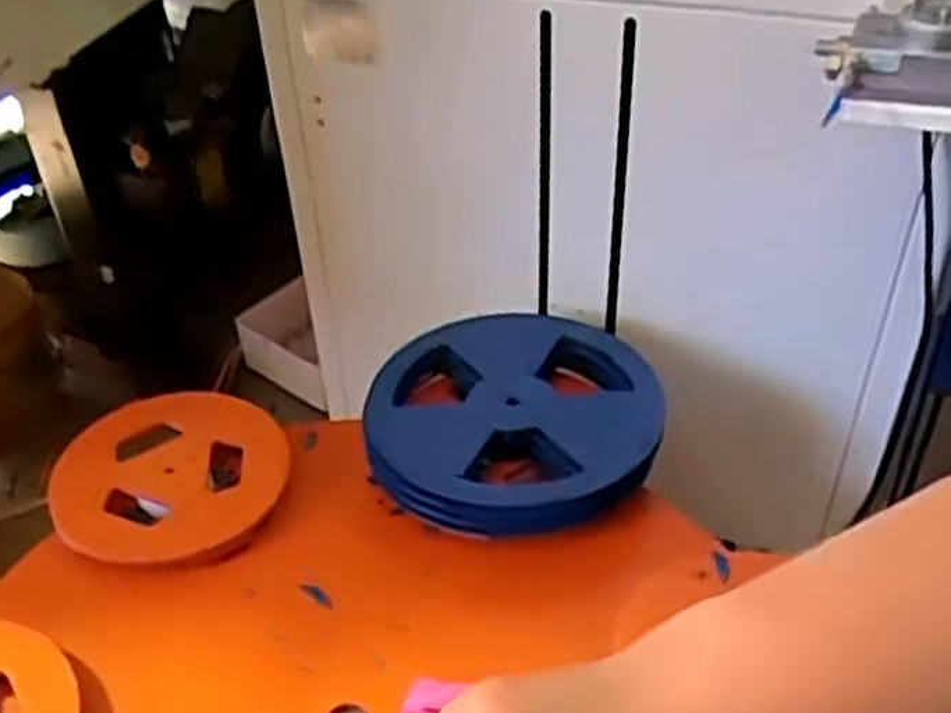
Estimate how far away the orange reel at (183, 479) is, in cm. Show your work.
Edges: (49, 477), (288, 477)
Actual span ≈ 27.9 cm
Apparent span = 288 - 49 = 239 px
Focal length ≈ 1060 px
Depth = focal length * actual span / apparent span = 1060 * 27.9 / 239 = 123.7 cm
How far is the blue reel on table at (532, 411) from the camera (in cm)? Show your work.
Edges: (362, 424), (665, 424)
Actual span ≈ 34.4 cm
Apparent span = 665 - 362 = 303 px
Depth = focal length * actual span / apparent span = 1060 * 34.4 / 303 = 120.3 cm
